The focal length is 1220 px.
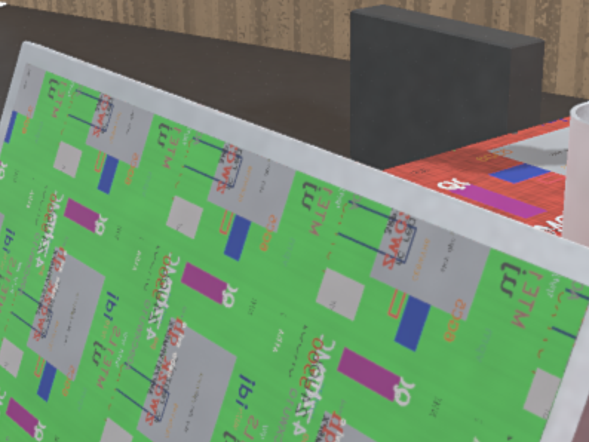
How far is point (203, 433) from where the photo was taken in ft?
1.380

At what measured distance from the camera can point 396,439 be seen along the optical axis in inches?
14.01

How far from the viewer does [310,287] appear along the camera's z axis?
39.4 centimetres

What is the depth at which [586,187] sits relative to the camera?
74.0 centimetres

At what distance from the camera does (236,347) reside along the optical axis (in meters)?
0.416

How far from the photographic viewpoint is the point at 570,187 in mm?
755

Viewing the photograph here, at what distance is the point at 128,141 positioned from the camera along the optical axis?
0.484 m
